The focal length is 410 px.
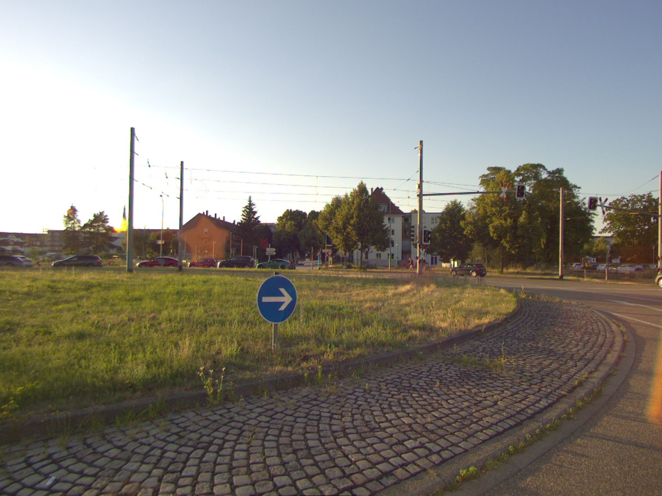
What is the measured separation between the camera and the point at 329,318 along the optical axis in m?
7.43

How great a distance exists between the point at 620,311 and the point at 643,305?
2.71 m

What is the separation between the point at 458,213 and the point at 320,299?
177ft

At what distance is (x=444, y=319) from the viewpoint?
7992 mm

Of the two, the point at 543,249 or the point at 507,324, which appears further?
the point at 543,249

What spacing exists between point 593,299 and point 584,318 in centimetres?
644

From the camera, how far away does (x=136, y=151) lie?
25.1 m

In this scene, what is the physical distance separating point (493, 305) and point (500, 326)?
9.09 ft

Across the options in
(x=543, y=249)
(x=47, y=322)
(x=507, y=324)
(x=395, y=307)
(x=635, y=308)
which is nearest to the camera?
(x=47, y=322)

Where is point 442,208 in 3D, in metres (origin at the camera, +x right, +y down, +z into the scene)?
(16.57, -5.70, 61.07)

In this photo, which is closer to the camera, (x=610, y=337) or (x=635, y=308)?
(x=610, y=337)

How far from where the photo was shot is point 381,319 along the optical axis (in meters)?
7.47

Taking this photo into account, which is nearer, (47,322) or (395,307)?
(47,322)

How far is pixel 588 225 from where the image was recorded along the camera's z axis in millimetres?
58685

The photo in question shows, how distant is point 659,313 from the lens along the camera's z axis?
11546 millimetres

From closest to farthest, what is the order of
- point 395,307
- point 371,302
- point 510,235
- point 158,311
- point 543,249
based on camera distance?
point 158,311 → point 395,307 → point 371,302 → point 510,235 → point 543,249

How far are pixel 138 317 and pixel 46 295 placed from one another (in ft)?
13.9

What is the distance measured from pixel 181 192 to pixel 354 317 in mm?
29211

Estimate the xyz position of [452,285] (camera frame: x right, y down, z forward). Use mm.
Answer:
(4820, 1439, 16250)

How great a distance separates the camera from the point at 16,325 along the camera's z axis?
5987 millimetres

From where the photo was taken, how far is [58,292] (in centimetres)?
1001

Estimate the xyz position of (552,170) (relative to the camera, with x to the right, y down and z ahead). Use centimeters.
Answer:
(2759, -926, 5133)

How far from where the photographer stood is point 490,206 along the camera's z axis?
45.8m
